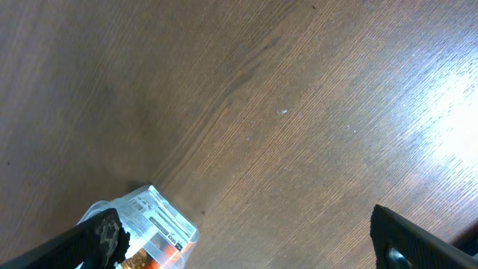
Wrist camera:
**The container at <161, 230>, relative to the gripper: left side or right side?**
Left

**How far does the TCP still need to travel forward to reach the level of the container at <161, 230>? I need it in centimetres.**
14.9 centimetres

